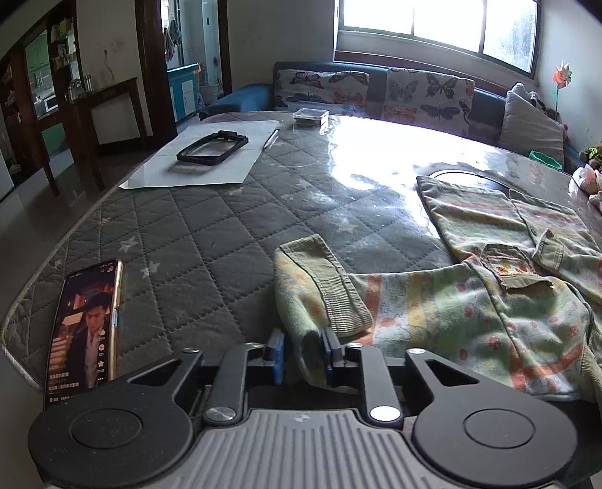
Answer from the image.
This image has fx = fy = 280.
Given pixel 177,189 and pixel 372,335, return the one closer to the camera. Pixel 372,335.
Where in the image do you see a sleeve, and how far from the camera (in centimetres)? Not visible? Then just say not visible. 317,286, 19.2 centimetres
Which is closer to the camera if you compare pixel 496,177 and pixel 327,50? Pixel 496,177.
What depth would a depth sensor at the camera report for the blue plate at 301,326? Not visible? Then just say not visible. not visible
